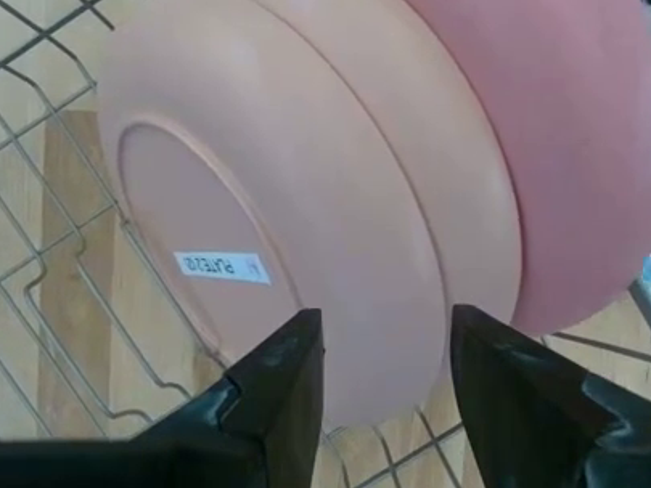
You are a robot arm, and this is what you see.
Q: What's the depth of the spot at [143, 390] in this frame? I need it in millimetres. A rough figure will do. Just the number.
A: 308
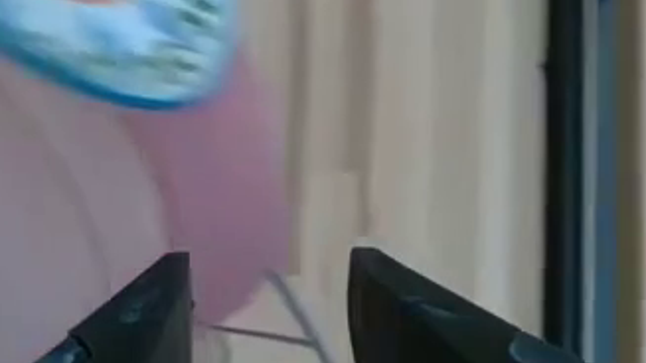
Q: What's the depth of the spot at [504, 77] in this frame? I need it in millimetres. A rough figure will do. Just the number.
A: 465
